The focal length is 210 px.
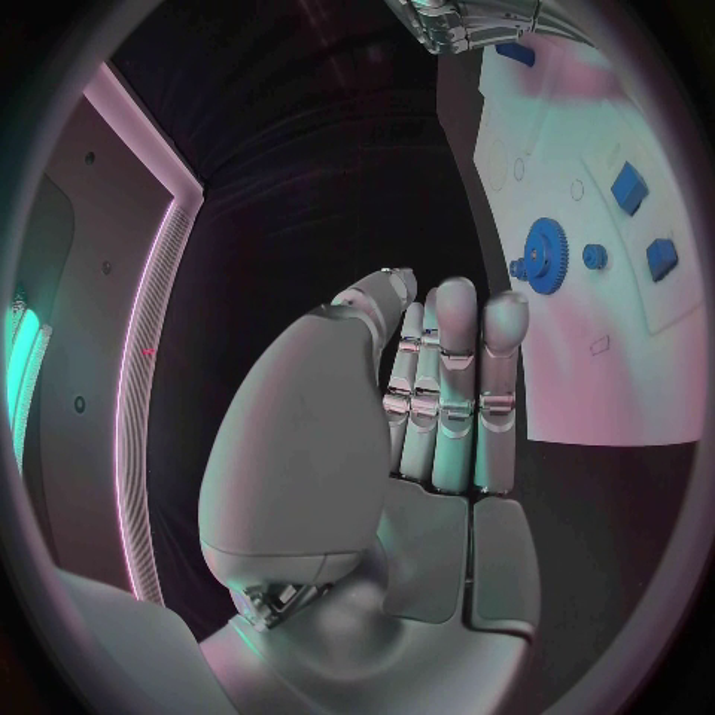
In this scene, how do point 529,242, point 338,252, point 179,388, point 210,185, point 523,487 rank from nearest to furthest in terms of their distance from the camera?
point 529,242 → point 523,487 → point 338,252 → point 179,388 → point 210,185

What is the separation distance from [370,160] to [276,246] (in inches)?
22.20

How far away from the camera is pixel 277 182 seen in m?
0.937

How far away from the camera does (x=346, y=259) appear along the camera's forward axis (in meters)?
0.747

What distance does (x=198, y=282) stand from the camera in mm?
1018

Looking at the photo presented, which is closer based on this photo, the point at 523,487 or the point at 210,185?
the point at 523,487

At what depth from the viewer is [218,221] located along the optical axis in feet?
3.482

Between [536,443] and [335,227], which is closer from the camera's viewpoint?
[536,443]

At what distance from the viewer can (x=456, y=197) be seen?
2.211 ft

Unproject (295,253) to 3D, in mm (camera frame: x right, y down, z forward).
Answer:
(-285, -364, 818)

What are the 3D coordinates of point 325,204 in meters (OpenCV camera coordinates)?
(-0.161, -0.560, 0.819)

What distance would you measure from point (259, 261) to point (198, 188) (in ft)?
4.181

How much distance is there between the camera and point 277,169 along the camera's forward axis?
959mm

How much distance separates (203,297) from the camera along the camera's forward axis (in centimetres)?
97.6

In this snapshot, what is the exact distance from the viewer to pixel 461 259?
63.5 centimetres

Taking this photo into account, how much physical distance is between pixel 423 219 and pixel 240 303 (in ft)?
2.873

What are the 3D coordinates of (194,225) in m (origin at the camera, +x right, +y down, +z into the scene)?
(-1.347, -0.856, 1.176)

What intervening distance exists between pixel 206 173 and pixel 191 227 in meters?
0.410

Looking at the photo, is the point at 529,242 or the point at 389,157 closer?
the point at 529,242

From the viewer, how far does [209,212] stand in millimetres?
1126

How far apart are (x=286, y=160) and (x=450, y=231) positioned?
1.012 m

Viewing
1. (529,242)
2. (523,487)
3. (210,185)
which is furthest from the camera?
(210,185)

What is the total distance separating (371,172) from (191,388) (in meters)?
1.309
